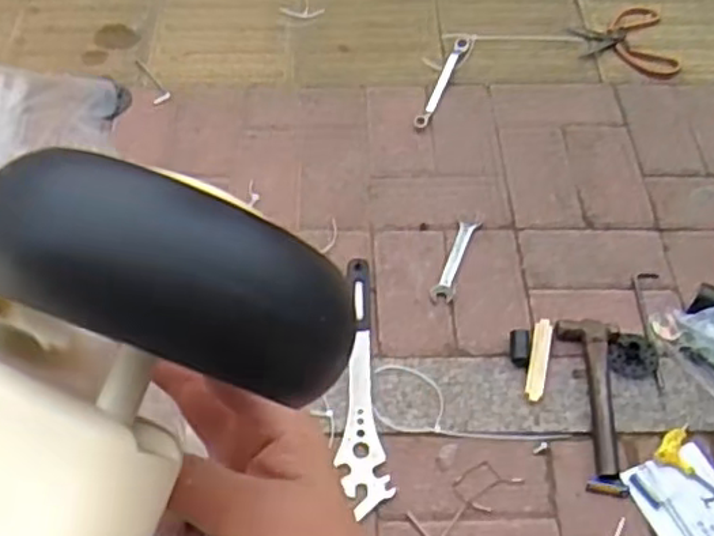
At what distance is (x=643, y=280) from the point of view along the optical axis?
3.261 feet

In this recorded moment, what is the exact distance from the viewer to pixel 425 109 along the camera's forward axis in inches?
44.95

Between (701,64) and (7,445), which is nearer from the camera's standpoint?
(7,445)

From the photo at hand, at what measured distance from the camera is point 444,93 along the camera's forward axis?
45.35 inches

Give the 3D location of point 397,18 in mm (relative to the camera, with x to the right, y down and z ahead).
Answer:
(64, -395, 1233)

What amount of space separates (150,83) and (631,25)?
2.421 feet

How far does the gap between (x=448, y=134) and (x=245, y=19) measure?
0.392 metres

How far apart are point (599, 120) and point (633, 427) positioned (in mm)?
449

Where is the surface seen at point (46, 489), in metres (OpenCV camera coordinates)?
(-0.082, 0.058, 0.201)

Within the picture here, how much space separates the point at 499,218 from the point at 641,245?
0.182 meters

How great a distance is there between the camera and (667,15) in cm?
121.5

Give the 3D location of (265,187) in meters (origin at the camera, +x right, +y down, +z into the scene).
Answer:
(-0.126, -0.111, 1.064)

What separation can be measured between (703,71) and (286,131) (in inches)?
24.49

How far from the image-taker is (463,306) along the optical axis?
97.5 cm

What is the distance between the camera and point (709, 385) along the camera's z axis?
3.047ft

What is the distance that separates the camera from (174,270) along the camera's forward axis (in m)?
0.174

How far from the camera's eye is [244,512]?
25.5cm

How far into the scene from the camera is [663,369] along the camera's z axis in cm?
93.6

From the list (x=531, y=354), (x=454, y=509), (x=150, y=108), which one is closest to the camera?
(x=454, y=509)

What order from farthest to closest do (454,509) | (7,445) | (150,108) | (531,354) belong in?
(150,108) > (531,354) > (454,509) > (7,445)

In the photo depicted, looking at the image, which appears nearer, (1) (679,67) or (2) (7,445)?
(2) (7,445)

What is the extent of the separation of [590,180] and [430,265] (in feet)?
0.850

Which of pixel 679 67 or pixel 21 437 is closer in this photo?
pixel 21 437
